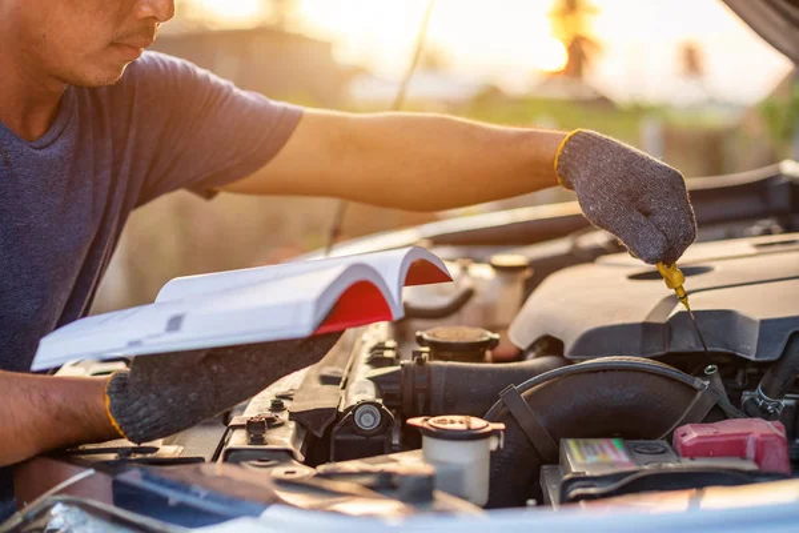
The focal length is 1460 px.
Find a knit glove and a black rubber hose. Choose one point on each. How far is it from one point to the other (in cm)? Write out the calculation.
Knit glove: at (201, 384), depth ~ 117.2 cm
Black rubber hose: at (587, 416), depth ~ 127.4 cm
Difference across the image ~ 32.6 cm
Depth difference = 127.4 - 117.2 = 10.2 cm
Straight-line distance = sqrt(difference across the image**2 + depth difference**2) = sqrt(32.6**2 + 10.2**2) = 34.2 cm
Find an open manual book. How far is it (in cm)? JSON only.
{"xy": [252, 308], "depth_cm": 109.8}
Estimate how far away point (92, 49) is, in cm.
150.3
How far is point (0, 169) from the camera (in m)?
1.521
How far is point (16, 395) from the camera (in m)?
1.239
